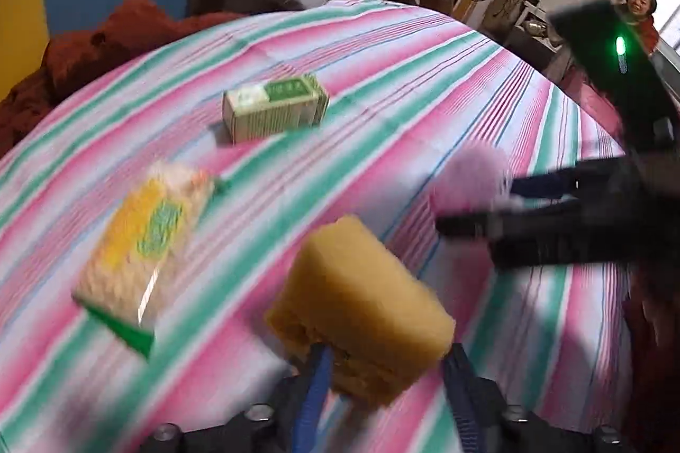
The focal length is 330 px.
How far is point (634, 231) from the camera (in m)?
0.094
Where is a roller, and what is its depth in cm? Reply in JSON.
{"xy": [473, 183], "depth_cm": 17.5}
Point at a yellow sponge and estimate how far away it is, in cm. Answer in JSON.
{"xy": [362, 318], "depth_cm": 11.4}
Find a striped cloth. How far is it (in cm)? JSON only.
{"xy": [447, 80], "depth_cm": 32.2}
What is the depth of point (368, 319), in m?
0.113
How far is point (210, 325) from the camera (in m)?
0.138
